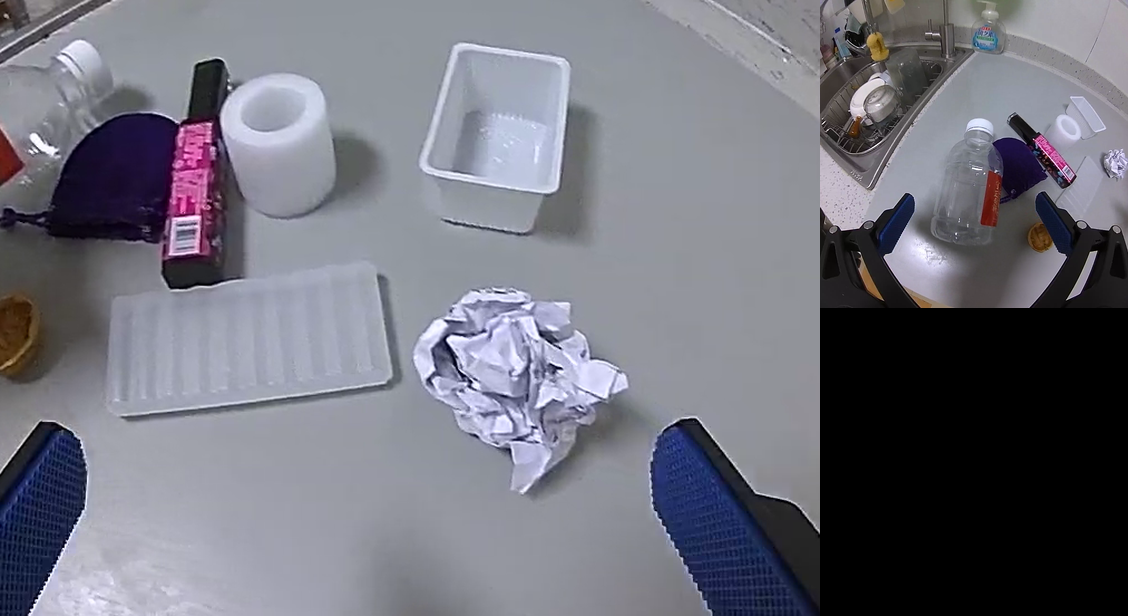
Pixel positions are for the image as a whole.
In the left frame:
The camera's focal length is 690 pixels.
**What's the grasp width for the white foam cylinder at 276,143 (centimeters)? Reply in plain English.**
Width-wise, the white foam cylinder at 276,143 comes in at 4.2 cm.

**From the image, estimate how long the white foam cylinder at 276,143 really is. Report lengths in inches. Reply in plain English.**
The real-world length of the white foam cylinder at 276,143 comes to approximately 2.4 in.

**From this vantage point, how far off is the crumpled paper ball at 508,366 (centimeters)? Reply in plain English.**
The crumpled paper ball at 508,366 appears at a camera distance of 19.7 cm.

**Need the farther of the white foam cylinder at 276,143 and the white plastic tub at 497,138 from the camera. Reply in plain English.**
Between the white foam cylinder at 276,143 and the white plastic tub at 497,138, the one lying at greater depth is the white plastic tub.

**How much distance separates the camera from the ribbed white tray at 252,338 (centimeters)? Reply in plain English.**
From where the picture was taken, the ribbed white tray at 252,338 is about 25.1 cm away.

